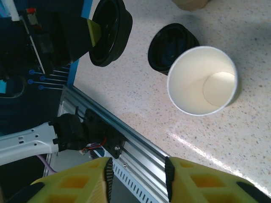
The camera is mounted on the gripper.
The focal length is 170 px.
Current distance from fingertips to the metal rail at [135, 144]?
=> 336 mm.
